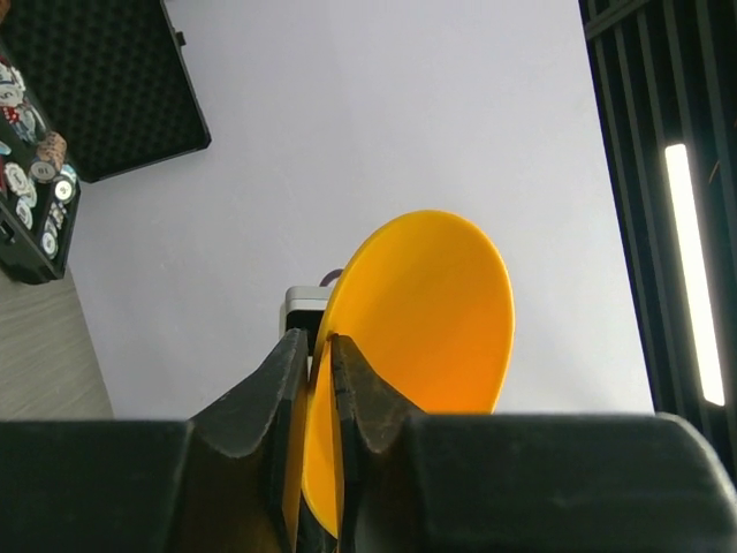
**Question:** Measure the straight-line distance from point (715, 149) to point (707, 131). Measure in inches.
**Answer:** 3.4 inches

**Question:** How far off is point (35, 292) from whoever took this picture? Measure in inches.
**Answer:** 24.3 inches

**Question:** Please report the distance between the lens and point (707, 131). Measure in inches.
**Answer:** 84.2 inches

